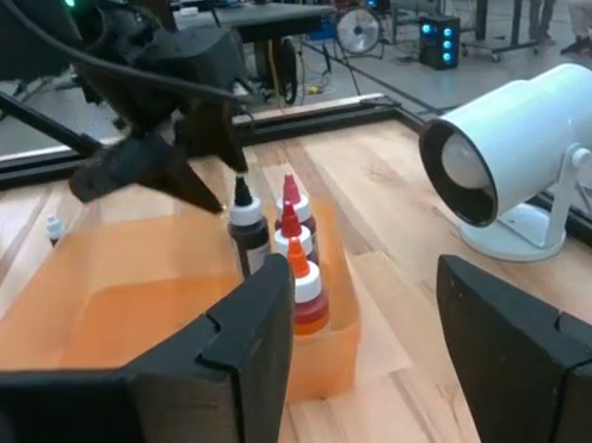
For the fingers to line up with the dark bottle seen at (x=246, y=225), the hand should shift 7.5 cm left.
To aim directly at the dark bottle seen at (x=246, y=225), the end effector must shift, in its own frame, down.
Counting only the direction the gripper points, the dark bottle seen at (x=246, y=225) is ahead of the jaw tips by 25.1 cm.
